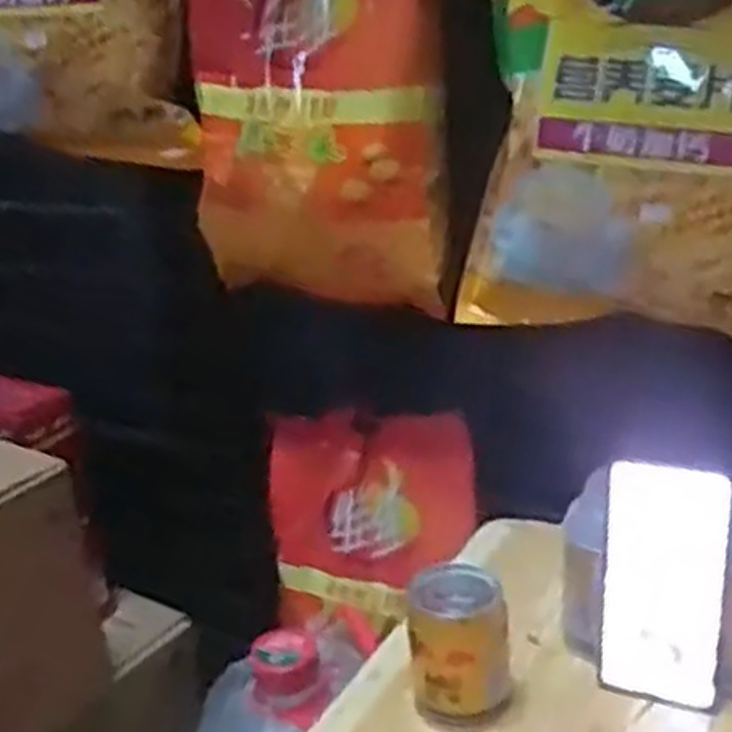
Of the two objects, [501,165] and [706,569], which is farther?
[501,165]

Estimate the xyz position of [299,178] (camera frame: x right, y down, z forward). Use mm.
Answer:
(-54, -154, 885)

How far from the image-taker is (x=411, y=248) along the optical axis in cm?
87.0

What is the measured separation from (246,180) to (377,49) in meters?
0.163

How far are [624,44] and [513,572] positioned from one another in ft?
1.331

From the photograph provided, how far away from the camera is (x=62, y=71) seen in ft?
2.909

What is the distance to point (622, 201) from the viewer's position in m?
0.778

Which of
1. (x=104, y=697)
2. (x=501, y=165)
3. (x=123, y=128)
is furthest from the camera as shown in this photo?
(x=104, y=697)

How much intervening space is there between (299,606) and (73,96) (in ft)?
1.794

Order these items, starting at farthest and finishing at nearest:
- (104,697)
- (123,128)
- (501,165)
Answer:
(104,697) > (123,128) > (501,165)

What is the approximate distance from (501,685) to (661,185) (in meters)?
0.361

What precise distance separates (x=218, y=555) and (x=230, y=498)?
0.221ft

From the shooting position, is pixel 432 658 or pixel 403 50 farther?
pixel 403 50

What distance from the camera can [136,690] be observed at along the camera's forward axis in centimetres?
109.7

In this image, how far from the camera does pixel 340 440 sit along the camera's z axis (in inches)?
41.28

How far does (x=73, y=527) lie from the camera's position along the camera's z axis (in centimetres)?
97.5

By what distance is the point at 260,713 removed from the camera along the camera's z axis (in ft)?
3.175

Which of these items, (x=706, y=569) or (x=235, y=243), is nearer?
(x=706, y=569)

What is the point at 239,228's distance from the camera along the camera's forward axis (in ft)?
3.151

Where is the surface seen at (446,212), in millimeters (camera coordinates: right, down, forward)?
(65, -124, 870)

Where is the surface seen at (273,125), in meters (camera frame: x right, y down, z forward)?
(-0.075, -0.197, 0.883)

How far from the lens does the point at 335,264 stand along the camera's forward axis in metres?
0.910

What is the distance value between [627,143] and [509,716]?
400 mm
